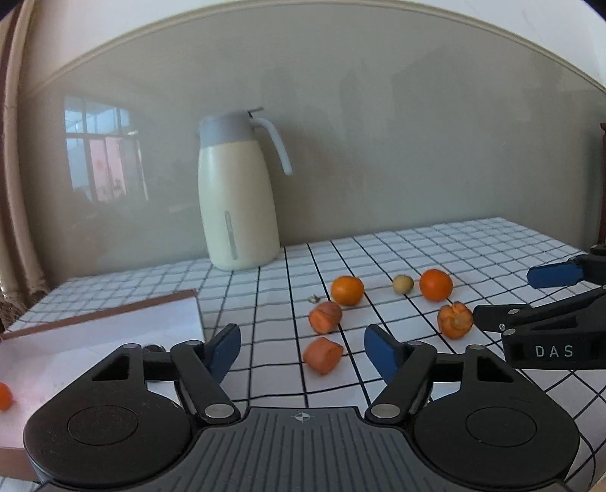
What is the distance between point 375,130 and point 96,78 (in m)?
0.665

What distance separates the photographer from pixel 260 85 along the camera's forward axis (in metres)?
0.488

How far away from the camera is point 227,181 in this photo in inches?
17.02

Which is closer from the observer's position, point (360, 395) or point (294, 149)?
point (360, 395)

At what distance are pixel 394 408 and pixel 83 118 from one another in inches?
29.99

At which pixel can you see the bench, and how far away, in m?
[474, 246], 0.464 m

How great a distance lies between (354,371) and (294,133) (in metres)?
0.463

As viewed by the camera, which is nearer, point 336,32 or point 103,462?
point 103,462

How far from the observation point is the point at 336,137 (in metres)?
0.537

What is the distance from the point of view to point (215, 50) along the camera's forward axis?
449 mm

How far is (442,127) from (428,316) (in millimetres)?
484

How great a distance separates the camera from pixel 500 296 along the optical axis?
0.298 metres

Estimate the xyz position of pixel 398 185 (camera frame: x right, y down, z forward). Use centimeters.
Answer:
(21.0, -16.6, 58.0)

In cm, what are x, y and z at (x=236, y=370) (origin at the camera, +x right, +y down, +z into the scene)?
(-6.3, 10.3, 24.9)

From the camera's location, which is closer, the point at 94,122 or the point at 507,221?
the point at 94,122

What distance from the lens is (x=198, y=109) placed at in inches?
19.31

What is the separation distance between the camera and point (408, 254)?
466 mm

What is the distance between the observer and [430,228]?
0.589 meters
